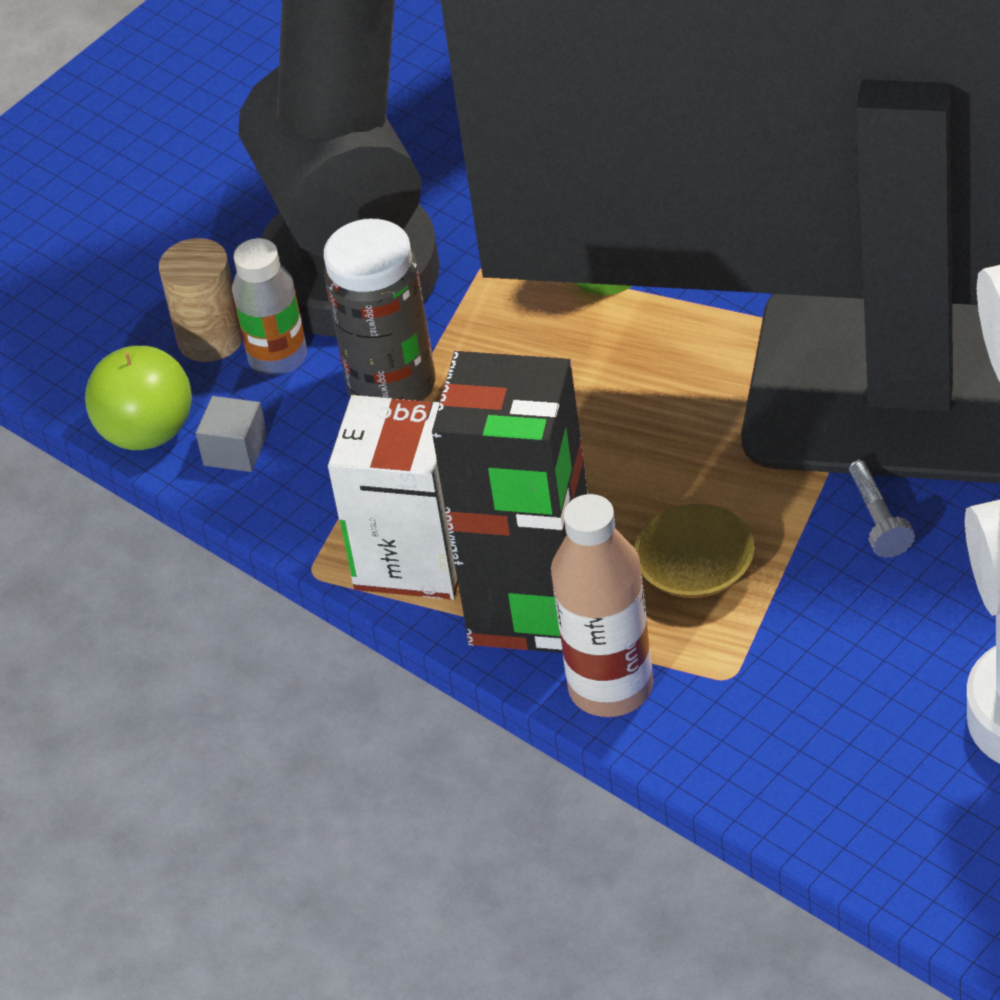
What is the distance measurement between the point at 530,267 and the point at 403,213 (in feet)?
0.37

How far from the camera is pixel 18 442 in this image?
3322 mm

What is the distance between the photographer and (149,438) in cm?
236.9

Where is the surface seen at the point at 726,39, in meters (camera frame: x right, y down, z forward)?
(0.141, -0.286, 2.157)

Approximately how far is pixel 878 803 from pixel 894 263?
35.5cm

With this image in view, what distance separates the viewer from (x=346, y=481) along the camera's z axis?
7.258ft

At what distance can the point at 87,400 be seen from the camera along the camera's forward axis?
2375 mm

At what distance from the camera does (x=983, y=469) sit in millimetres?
2295

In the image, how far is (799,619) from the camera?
223.9cm

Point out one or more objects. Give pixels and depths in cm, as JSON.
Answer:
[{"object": "bottle", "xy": [267, 310], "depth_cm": 239.0}, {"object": "box", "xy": [392, 499], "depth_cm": 221.6}]

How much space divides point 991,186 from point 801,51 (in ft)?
0.52

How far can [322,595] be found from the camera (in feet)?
7.54

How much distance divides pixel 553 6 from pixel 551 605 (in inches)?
14.85

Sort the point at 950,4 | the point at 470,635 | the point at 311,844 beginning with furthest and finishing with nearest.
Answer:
the point at 311,844
the point at 470,635
the point at 950,4

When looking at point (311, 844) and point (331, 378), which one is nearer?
point (331, 378)

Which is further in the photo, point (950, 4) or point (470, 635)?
point (470, 635)

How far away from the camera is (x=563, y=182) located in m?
2.27

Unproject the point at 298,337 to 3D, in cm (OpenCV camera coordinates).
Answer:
(-14.1, -11.4, 242.5)
